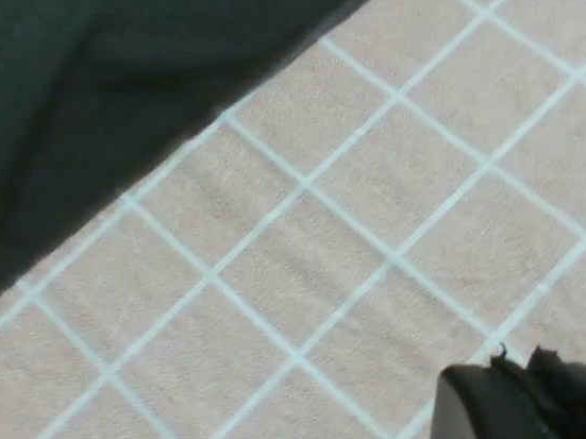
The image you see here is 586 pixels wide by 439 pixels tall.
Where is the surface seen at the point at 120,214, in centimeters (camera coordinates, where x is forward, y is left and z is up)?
(33.3, 6.0, 0.2)

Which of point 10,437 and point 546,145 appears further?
point 546,145

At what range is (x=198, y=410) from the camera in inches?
12.13

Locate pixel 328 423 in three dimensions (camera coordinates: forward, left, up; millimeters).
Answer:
(308, -11, -64)

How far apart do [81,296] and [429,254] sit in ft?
0.386

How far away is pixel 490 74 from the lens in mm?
359

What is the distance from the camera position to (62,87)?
1.059 ft

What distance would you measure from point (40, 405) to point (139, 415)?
3.3 cm

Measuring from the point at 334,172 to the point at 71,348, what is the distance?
0.359 ft

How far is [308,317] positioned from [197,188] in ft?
0.197

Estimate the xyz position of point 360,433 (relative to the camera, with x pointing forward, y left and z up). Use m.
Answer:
(0.308, -0.020, -0.067)

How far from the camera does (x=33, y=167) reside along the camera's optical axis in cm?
33.1

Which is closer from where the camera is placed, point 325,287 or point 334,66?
point 325,287

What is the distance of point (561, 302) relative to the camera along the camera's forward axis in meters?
0.326

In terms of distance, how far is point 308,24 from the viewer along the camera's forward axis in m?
0.364

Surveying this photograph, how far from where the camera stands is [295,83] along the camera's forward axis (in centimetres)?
35.5

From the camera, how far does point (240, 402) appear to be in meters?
0.310

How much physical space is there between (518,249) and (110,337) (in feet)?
0.454

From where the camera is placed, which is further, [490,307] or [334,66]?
[334,66]

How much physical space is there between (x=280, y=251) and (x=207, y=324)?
3.5 centimetres

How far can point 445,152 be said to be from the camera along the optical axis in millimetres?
346
